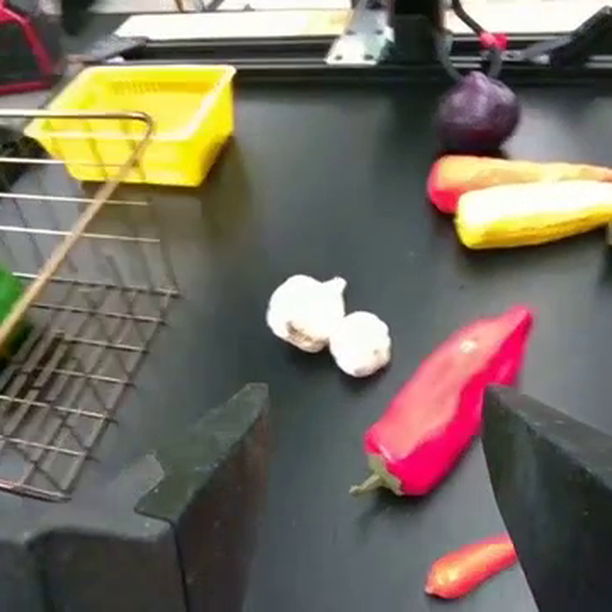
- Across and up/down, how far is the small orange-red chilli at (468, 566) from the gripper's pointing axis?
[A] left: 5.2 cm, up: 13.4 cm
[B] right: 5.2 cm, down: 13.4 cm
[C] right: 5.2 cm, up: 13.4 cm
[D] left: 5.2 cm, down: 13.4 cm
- B
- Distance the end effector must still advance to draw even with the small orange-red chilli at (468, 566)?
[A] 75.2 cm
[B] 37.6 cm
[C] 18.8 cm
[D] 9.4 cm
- D
